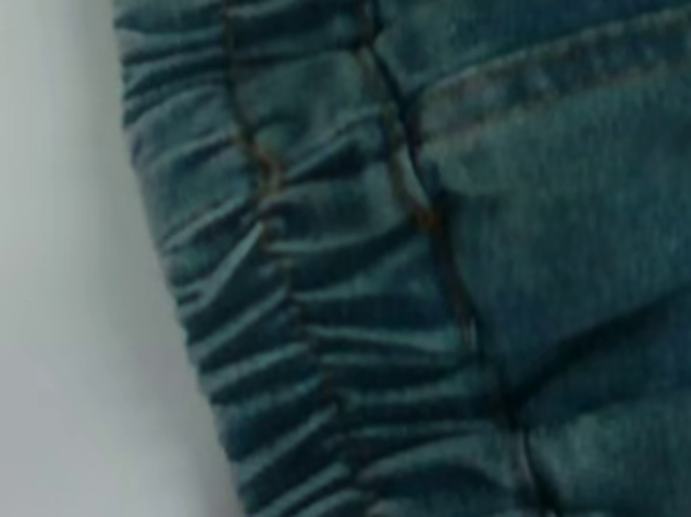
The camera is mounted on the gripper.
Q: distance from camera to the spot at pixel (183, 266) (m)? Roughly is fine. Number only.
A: 0.20
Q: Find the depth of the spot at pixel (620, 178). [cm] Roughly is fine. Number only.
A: 19
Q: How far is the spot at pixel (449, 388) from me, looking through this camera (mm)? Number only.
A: 199
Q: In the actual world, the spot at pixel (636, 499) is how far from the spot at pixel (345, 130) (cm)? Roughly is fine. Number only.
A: 6
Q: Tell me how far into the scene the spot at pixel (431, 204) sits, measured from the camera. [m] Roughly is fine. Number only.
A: 0.19
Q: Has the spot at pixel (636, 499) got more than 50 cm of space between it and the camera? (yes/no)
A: no
